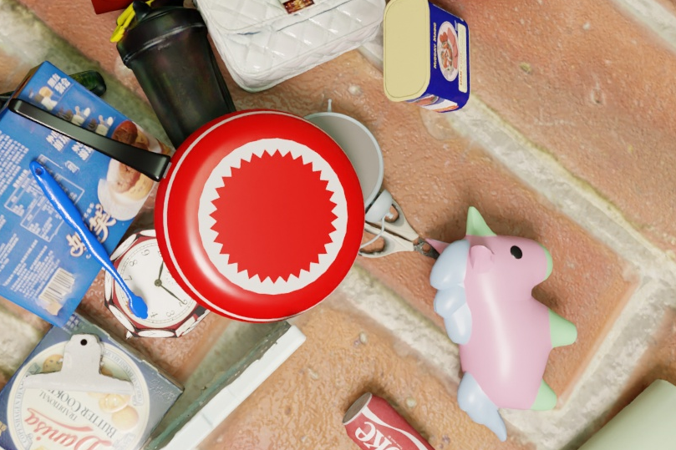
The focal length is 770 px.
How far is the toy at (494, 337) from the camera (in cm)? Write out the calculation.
Opposite edges: (472, 205), (524, 409)
Physical span: about 22.1 cm
Span in pixels = sqrt((524 - 472)^2 + (409 - 205)^2) = 211 px
Depth = focal length * physical span / span in pixels = 770 * 22.1 / 211 = 80.6 cm
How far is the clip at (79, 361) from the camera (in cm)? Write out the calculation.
Opposite edges: (24, 380), (134, 388)
Physical span: about 10.5 cm
Span in pixels = sqrt((134 - 24)^2 + (388 - 380)^2) = 110 px
Depth = focal length * physical span / span in pixels = 770 * 10.5 / 110 = 73.5 cm
